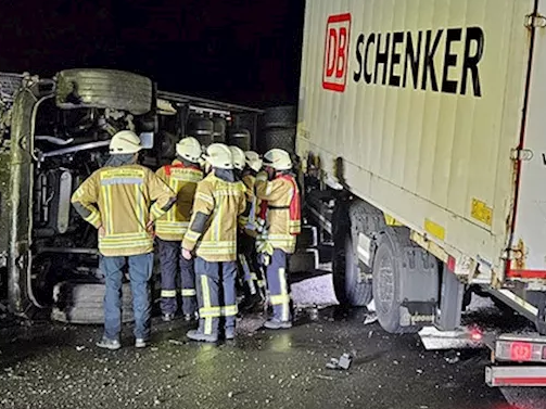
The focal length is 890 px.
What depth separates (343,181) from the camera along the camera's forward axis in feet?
29.3

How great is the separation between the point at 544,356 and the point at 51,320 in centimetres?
442

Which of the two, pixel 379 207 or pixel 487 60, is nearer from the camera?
pixel 487 60

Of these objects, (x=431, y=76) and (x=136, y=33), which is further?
(x=136, y=33)

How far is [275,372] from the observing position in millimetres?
6658

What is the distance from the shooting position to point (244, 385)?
6.33 metres

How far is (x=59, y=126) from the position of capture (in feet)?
26.7

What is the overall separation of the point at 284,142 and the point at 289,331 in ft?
12.8

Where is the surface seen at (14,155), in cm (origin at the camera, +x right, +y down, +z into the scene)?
(-207, -40, 733)

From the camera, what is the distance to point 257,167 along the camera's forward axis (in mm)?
8410

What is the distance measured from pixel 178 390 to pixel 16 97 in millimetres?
2805

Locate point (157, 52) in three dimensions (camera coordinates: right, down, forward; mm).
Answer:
(-3356, -4468, 26367)

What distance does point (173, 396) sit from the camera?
6081 mm

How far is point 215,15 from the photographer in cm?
2816

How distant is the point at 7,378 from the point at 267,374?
71.8 inches

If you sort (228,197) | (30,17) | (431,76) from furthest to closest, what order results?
(30,17) > (228,197) > (431,76)

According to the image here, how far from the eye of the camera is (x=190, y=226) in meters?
7.36

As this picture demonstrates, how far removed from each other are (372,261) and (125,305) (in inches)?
88.4

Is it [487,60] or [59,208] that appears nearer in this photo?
[487,60]

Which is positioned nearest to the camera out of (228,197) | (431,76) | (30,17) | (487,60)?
(487,60)

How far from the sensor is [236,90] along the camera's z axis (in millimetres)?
27263

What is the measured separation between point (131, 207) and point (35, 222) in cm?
100

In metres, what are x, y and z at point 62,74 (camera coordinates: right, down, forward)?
(-1.71, -1.07, 7.38)
